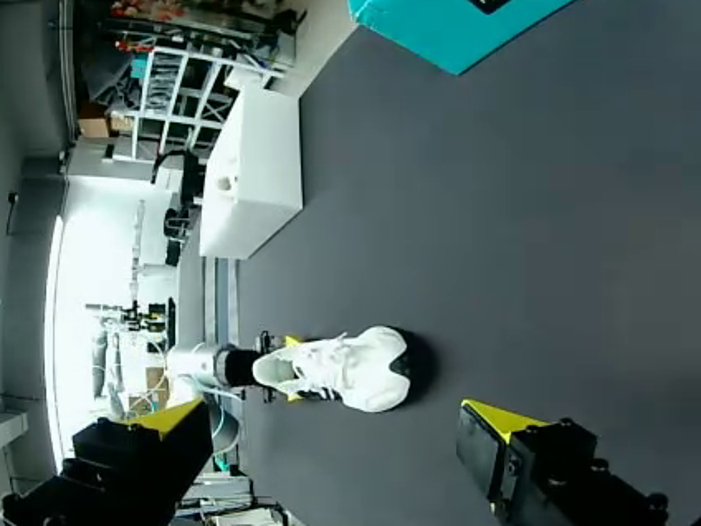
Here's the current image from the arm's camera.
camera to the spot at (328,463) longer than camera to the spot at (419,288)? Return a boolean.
true

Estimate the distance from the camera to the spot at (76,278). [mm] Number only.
3722

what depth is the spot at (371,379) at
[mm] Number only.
382

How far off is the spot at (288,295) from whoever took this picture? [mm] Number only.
721

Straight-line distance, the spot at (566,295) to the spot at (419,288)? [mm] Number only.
187

